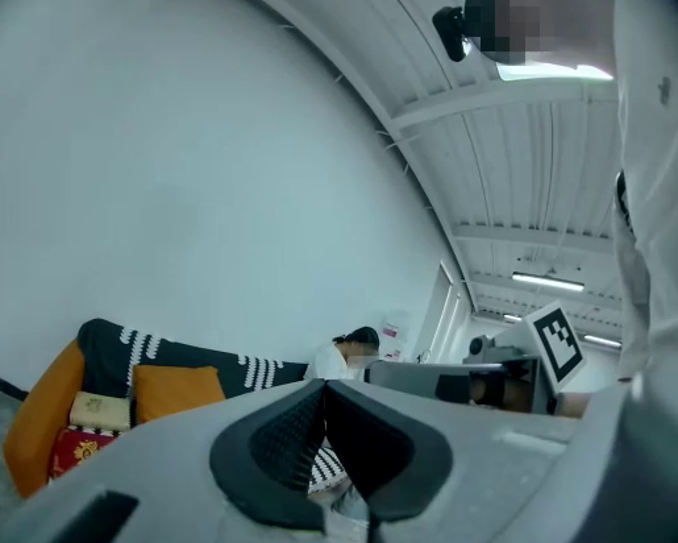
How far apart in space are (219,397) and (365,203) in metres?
1.651

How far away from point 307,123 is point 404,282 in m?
1.858

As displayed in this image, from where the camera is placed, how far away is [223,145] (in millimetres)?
834

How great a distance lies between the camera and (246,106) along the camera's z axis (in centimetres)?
87.6

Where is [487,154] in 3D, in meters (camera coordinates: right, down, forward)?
(1.479, -1.164, 1.596)

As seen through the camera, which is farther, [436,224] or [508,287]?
[508,287]

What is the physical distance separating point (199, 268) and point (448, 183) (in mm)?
2679

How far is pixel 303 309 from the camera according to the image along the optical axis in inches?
50.86

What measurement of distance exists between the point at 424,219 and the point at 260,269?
7.361 ft

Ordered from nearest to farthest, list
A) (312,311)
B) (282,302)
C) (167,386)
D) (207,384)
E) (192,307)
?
(167,386) < (207,384) < (192,307) < (282,302) < (312,311)

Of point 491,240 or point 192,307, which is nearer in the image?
point 192,307

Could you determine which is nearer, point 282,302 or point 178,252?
point 178,252

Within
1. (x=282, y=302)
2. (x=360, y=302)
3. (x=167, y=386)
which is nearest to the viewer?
(x=167, y=386)

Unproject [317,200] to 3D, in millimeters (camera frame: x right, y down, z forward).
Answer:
(-138, -477, 1303)

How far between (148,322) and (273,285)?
2.245 ft

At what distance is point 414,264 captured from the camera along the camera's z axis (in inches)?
94.45

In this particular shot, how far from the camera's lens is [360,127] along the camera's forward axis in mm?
1530

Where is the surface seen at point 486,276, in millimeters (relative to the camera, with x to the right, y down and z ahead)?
(3324, 64, 3978)

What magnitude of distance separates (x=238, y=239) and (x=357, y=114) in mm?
1484

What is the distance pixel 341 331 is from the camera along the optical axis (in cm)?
157.4

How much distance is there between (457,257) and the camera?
350.7cm

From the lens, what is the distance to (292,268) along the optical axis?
1214 millimetres

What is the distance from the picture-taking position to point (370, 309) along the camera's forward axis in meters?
1.835
